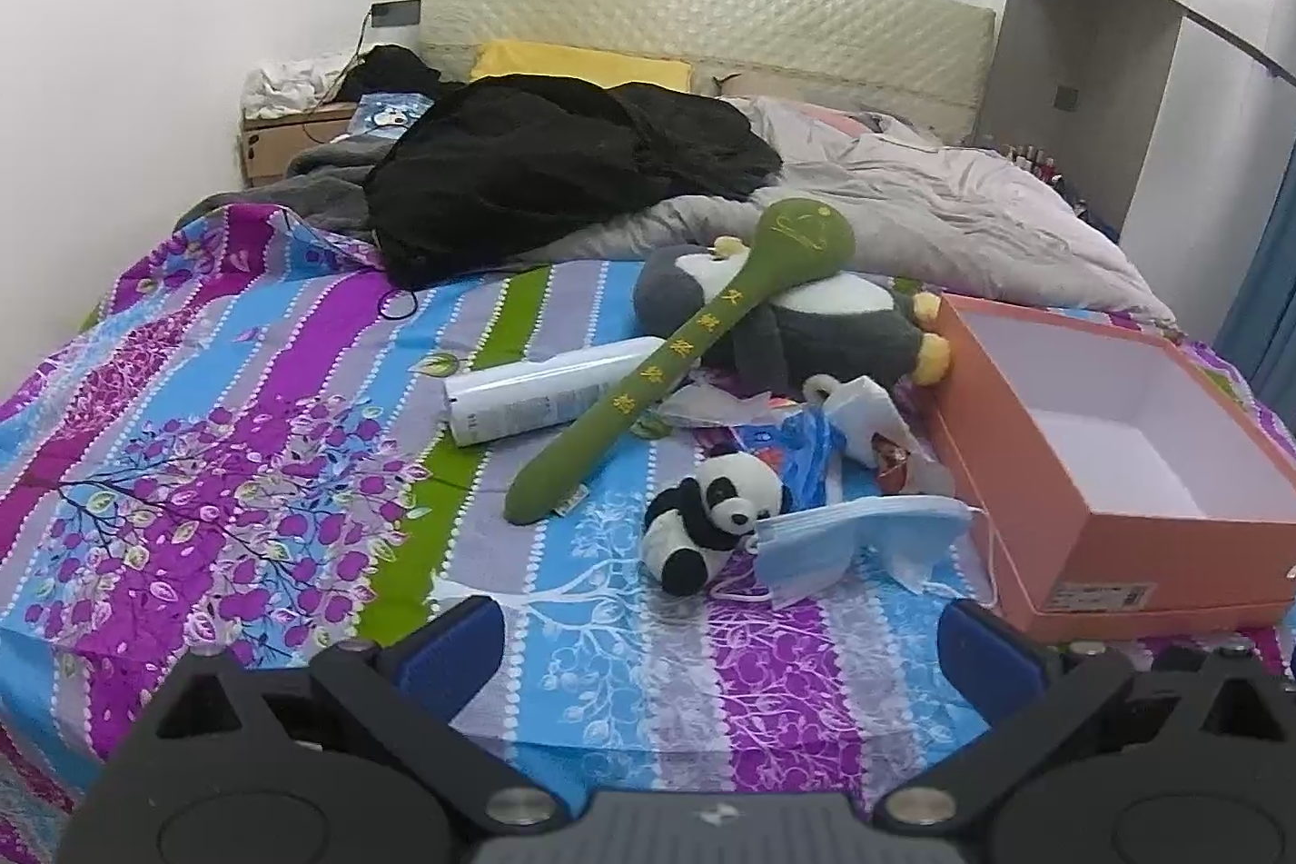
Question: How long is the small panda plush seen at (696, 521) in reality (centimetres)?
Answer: 10.2 cm

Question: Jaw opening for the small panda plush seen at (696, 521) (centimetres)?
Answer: 5.5 cm

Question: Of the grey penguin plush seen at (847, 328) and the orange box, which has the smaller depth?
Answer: the grey penguin plush

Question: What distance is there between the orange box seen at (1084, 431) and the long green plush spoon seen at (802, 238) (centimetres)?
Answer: 38.9 cm

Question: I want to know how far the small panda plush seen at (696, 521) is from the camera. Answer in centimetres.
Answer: 43.4 cm

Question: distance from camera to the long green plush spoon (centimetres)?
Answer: 64.1 cm

